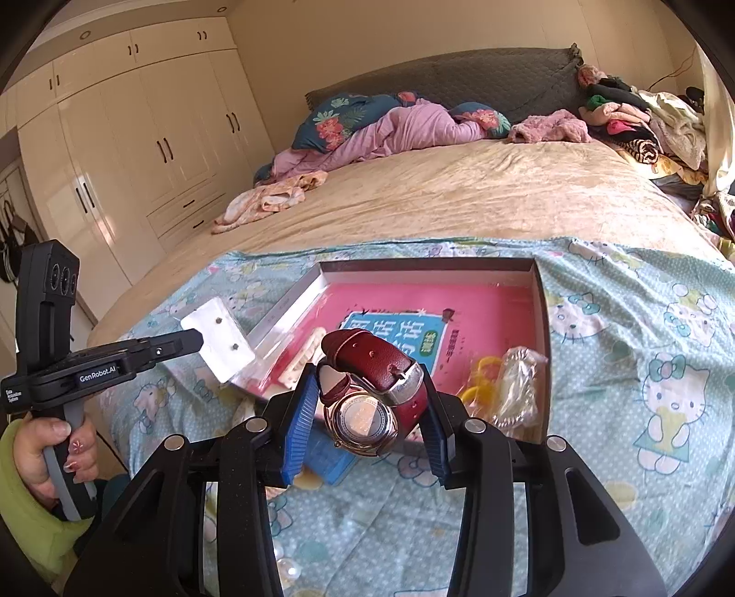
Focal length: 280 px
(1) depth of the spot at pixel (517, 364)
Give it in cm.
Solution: roughly 18.2 cm
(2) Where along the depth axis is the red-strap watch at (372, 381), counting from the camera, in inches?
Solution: roughly 3.8 in
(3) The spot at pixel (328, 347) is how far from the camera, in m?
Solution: roughly 0.109 m
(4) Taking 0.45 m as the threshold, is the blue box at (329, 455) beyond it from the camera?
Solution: no
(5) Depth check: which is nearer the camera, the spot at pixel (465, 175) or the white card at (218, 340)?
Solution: the white card at (218, 340)
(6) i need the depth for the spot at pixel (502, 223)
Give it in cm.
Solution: roughly 43.8 cm
